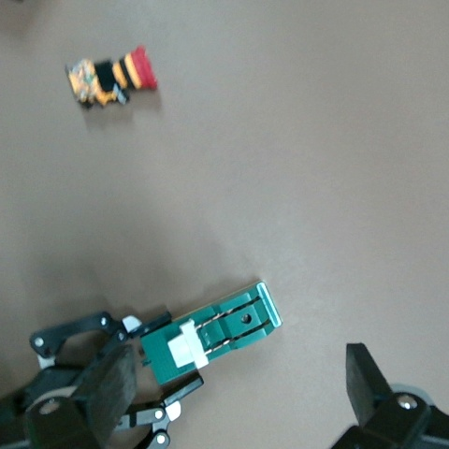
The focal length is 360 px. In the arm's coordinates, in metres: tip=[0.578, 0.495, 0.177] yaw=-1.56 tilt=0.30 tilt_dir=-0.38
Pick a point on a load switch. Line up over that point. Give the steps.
Load switch: pixel (220, 332)
Going straight down, the gripper lands at: (230, 325)
Gap right in the image ≈ -0.008 m
Gap up in the image ≈ -0.008 m
Image right, in the arm's axes = (cos(yaw), sin(yaw)) = (cos(-1.56), sin(-1.56)) = (0.011, -1.000)
Image up, in the arm's axes = (-sin(yaw), cos(yaw)) = (1.000, 0.011)
Move = gap right * image right + gap up * image up = -0.008 * (0.011, -1.000) + (-0.008) * (1.000, 0.011) = (-0.008, 0.008) m
Target = tip + move = (0.578, 0.495) + (-0.008, 0.008) = (0.570, 0.503) m
Distance to move = sqrt((-0.008)^2 + 0.008^2) = 0.011 m
Lined up already (within 0.02 m)? 0.011 < 0.02, so yes
